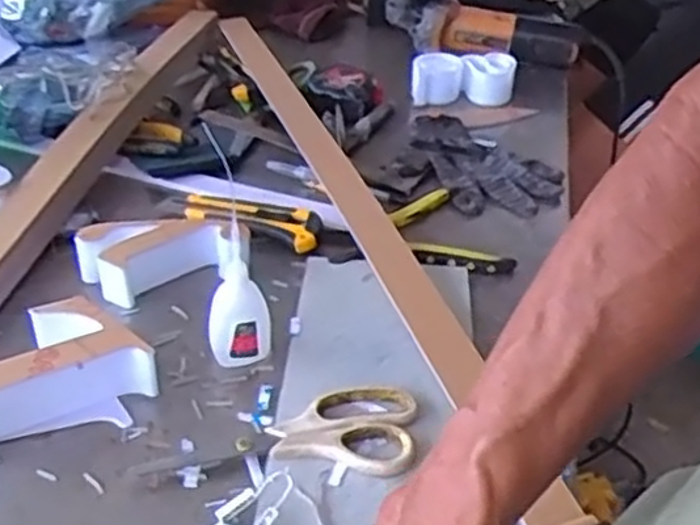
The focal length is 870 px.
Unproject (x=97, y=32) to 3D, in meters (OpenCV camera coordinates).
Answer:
(-0.316, -0.288, 1.088)

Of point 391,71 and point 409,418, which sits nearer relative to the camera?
point 409,418

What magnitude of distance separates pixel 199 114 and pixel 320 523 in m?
0.580

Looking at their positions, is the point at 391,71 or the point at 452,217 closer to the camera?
the point at 452,217

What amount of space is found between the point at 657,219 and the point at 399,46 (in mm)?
964

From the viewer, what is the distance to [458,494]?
363mm

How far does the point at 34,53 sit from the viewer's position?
3.670ft

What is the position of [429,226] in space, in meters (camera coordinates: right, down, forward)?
(0.074, -0.034, 0.817)

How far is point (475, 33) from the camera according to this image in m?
1.163

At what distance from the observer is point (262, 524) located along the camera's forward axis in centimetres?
50.6

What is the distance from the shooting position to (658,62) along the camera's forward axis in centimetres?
138.6

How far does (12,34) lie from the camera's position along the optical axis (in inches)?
44.16

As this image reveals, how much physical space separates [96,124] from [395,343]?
16.03 inches

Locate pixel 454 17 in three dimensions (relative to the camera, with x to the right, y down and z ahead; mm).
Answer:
(138, -324, 1168)

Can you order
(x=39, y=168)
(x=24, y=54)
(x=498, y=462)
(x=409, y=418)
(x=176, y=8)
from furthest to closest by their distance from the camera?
1. (x=176, y=8)
2. (x=24, y=54)
3. (x=39, y=168)
4. (x=409, y=418)
5. (x=498, y=462)

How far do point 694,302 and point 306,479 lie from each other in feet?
0.899

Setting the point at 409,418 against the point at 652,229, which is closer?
the point at 652,229

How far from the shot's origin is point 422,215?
2.728 ft

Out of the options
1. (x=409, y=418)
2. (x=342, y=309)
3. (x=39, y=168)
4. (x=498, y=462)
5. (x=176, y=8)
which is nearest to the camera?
(x=498, y=462)

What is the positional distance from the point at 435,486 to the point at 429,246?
419mm

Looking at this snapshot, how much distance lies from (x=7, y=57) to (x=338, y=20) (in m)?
0.464

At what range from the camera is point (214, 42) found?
1137mm

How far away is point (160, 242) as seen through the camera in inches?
27.65
